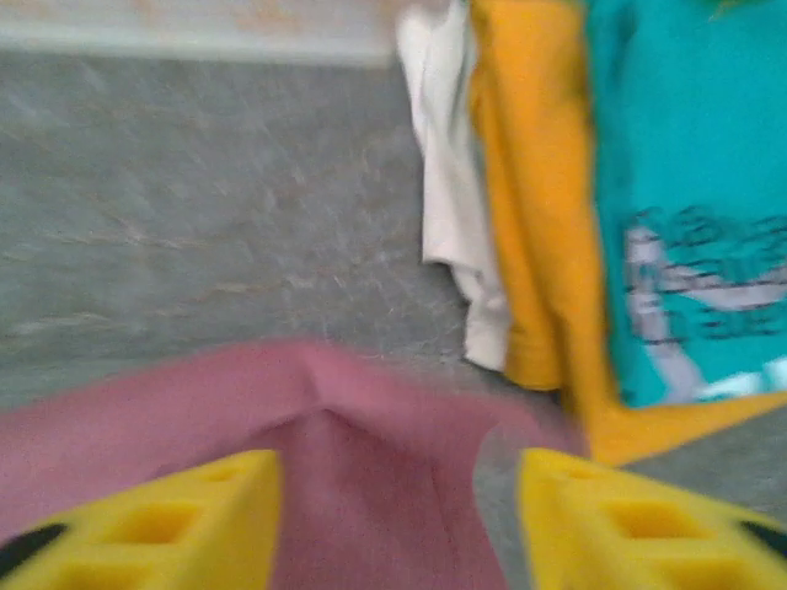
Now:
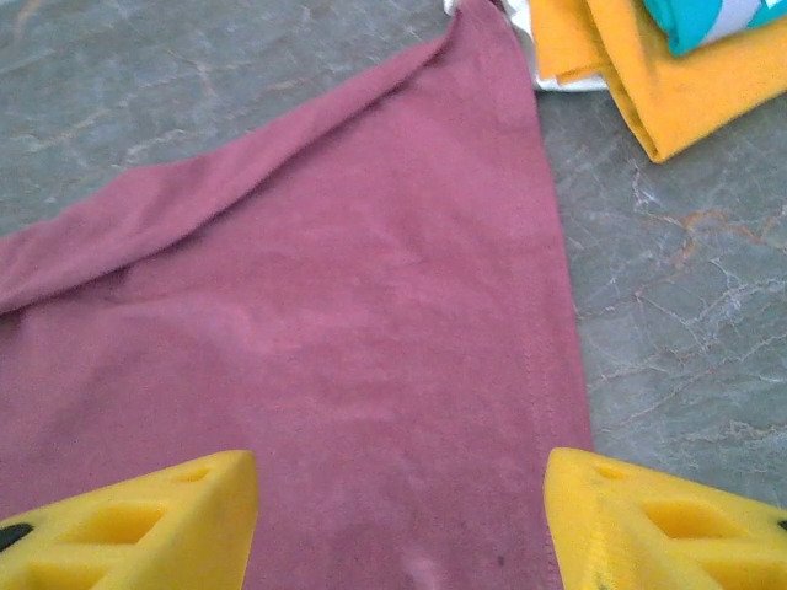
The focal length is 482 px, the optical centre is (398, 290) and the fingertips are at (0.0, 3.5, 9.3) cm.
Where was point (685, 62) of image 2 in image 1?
[632, 412]
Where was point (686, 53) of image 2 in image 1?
[634, 405]
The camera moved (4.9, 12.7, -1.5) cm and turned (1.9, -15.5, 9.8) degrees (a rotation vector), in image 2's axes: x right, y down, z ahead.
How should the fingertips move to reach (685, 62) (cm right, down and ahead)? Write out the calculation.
In image 1: (632, 412)
Lens distortion: small
Corrected for the turn = (632, 412) rotated by (-1.9, 15.5, -9.8) degrees = (850, 393)
Disparity in y = 393 - 62 = 331 px
Pixels from centre = 393 - 290 = 103 px
Depth = (focal length * move down - pixels from centre * move ahead) / disparity = (482 * 12.7 - 103 * (-1.5)) / 331 = (6121.4 - (-154.5)) / 331 = 6275.9 / 331 = 19.0 cm
Right of the camera ≈ 11.5 cm
Down from the camera ≈ -9.1 cm
From the fingertips = (right, down, depth) - fingertips = (11.5, -9.1, 19.0) - (0.0, 3.5, 9.3) = (11.5, -12.6, 9.7) cm
Between the fingers? no
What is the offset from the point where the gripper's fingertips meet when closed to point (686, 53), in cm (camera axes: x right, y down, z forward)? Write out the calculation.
In image 1: (634, 405)
Lens distortion: small
Corrected for the turn = (634, 405) rotated by (-1.9, 15.5, -9.8) degrees = (851, 384)
Disparity in y = 384 - 53 = 331 px
Pixels from centre = 384 - 290 = 94 px
Depth = (focal length * move down - pixels from centre * move ahead) / disparity = (482 * 12.7 - 94 * (-1.5)) / 331 = (6121.4 - (-141)) / 331 = 6262.4 / 331 = 18.9 cm
Right of the camera ≈ 11.4 cm
Down from the camera ≈ -9.4 cm
From the fingertips = (right, down, depth) - fingertips = (11.4, -9.4, 18.9) - (0.0, 3.5, 9.3) = (11.4, -12.9, 9.6) cm
Between the fingers? no
